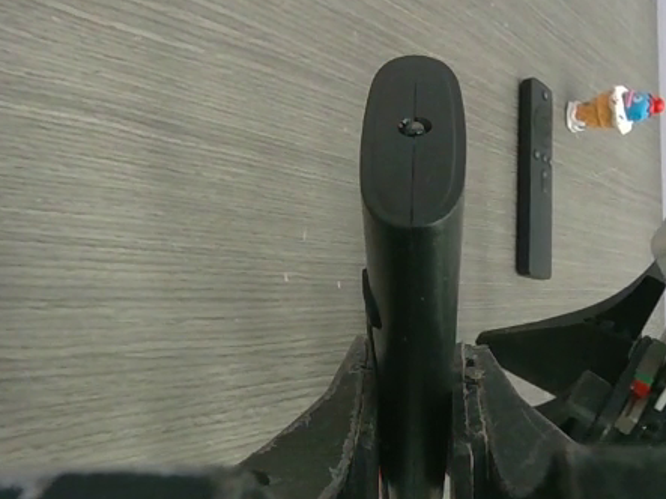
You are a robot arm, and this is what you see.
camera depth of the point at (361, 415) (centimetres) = 9.8
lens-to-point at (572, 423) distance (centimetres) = 22.2
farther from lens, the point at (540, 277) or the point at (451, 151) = point at (540, 277)
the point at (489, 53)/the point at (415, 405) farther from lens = point at (489, 53)
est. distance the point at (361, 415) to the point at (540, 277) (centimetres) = 40.4
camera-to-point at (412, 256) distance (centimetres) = 8.3
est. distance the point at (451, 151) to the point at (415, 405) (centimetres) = 4.4
